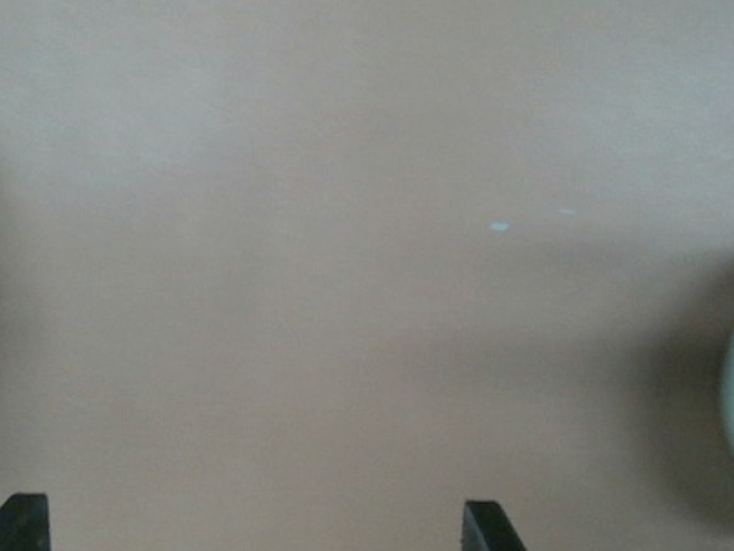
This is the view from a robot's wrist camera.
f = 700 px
Q: How far off is point (26, 354) from whoever took this picture in centimeters? Round it.
A: 59 centimetres
Q: What is the depth value of point (376, 321) in centimeters? Round it.
A: 59 centimetres
Q: What's the range from the camera to point (133, 40) in centimeters? Round it.
A: 55 centimetres
Q: What is the depth value of point (341, 423) in centimeters? Round it.
A: 61 centimetres
Q: point (575, 214) further than 78 centimetres from cam
A: No
